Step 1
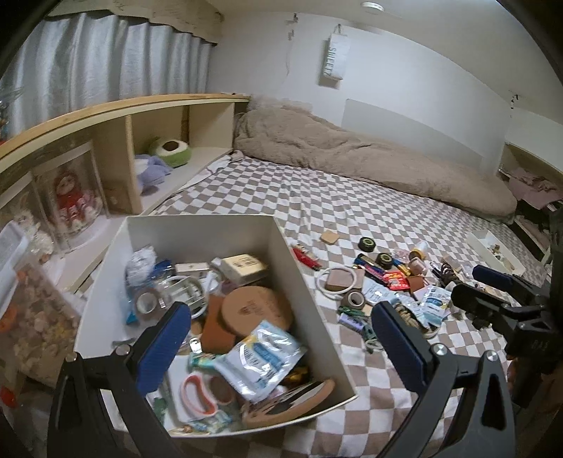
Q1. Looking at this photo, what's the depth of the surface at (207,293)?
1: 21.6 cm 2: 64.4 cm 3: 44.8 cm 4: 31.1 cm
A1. 4: 31.1 cm

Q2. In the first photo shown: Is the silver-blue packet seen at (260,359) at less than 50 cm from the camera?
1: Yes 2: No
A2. 1: Yes

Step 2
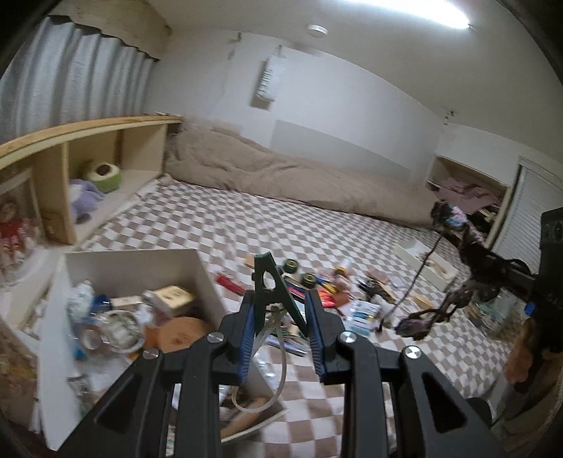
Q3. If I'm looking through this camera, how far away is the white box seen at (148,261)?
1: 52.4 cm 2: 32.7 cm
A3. 2: 32.7 cm

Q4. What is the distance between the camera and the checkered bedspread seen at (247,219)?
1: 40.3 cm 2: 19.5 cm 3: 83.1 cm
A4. 3: 83.1 cm

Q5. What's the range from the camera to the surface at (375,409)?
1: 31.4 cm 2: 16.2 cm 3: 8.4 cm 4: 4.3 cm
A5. 4: 4.3 cm

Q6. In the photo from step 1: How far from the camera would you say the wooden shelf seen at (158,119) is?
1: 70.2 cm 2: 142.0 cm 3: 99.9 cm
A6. 1: 70.2 cm

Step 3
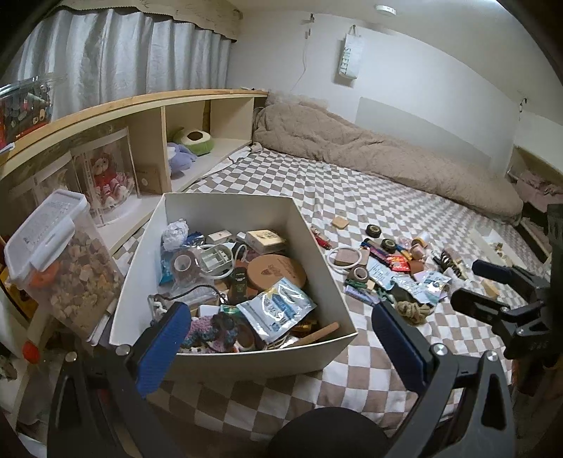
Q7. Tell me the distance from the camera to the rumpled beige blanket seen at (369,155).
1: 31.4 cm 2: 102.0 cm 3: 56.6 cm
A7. 2: 102.0 cm

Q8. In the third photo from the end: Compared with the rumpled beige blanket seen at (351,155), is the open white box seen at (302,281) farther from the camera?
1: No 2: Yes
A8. 1: No

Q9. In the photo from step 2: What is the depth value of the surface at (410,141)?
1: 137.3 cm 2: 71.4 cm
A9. 1: 137.3 cm

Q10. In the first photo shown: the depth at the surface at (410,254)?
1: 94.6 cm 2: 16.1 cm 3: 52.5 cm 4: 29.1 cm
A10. 3: 52.5 cm

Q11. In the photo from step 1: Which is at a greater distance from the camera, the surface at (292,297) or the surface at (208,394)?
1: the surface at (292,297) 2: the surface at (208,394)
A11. 1: the surface at (292,297)

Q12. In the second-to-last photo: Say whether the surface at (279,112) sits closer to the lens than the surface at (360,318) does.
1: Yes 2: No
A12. 2: No

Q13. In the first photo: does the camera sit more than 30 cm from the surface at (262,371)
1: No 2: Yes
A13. 1: No

